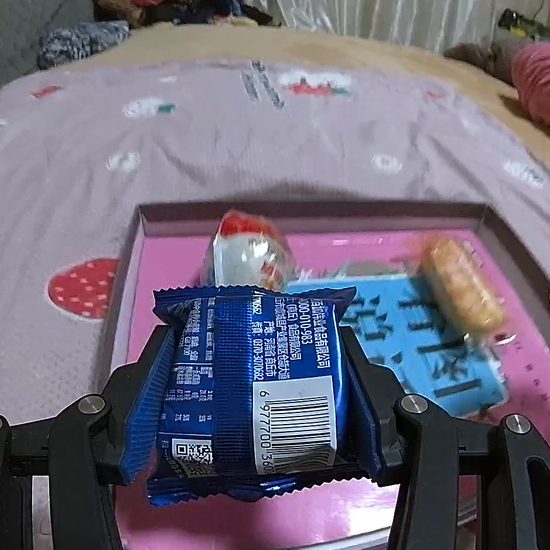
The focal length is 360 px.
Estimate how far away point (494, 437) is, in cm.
6.4
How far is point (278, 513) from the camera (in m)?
0.13
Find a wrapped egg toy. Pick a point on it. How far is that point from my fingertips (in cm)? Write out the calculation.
Where the fingertips would meet: at (255, 334), depth ≈ 13.1 cm
Wrapped egg toy: at (248, 252), depth ≈ 19.4 cm
Ahead = object depth - fingertip depth = 19.4 - 13.1 = 6.3 cm
Right of the fingertips ≈ -0.4 cm
Down from the fingertips ≈ -2.8 cm
Total distance = √(ahead² + right² + down²) = √(6.3² + (-0.4)² + (-2.8)²) = 6.9 cm
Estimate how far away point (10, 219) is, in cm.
26.4
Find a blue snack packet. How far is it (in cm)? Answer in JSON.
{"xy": [256, 390], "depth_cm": 9.2}
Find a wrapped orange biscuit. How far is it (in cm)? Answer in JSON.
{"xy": [461, 293], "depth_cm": 20.8}
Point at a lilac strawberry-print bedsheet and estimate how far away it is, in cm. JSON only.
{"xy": [204, 132], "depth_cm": 39.2}
